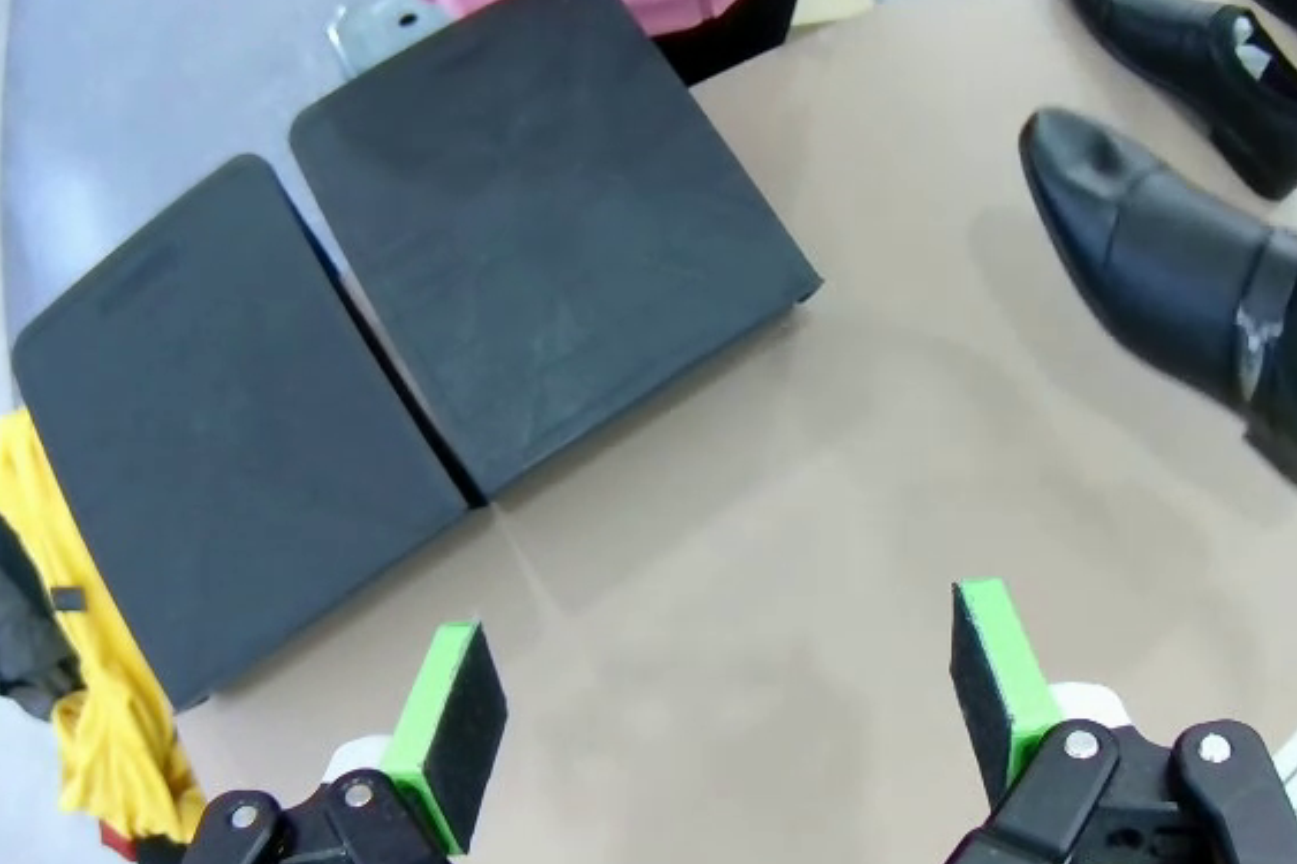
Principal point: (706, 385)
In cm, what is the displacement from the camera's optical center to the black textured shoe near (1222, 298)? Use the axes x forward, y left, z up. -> [35.4, -25.0, 4.3]
